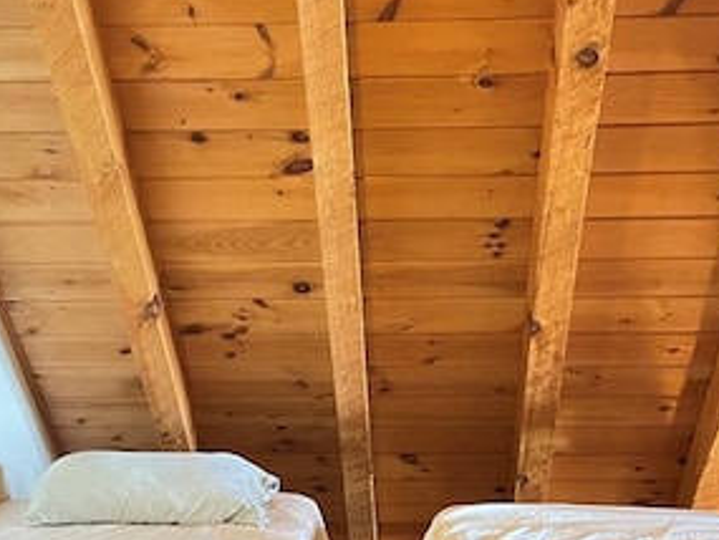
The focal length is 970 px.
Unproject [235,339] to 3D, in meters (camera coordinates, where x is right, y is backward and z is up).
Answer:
(-0.38, -3.00, -0.21)

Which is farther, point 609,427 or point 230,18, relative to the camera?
point 609,427

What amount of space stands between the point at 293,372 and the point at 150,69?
1150 millimetres

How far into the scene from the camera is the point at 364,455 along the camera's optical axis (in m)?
3.16

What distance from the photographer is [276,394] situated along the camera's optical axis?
318cm

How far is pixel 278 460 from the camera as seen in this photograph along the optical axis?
11.3 feet

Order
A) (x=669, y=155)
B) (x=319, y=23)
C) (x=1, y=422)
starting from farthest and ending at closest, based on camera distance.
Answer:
1. (x=1, y=422)
2. (x=669, y=155)
3. (x=319, y=23)

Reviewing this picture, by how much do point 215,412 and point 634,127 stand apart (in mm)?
1653

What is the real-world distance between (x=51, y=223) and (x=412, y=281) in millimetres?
1039

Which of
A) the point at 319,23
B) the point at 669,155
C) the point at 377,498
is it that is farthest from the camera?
the point at 377,498

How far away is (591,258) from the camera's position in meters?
2.71

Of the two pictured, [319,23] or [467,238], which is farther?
[467,238]

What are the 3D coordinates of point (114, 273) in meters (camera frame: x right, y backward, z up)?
(-0.66, -2.59, -0.01)

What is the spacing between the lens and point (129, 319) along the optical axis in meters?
2.70

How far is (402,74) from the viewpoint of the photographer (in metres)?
2.35

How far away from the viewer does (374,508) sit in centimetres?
350

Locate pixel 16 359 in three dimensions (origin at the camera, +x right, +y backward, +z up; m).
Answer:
(-1.09, -3.06, -0.28)

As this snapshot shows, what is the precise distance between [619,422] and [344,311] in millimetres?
1112

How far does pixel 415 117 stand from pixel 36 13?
0.93 meters

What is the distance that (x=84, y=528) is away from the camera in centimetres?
258

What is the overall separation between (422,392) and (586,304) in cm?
62

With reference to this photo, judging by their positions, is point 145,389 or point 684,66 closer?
point 684,66

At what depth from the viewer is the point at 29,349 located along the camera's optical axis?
10.0ft
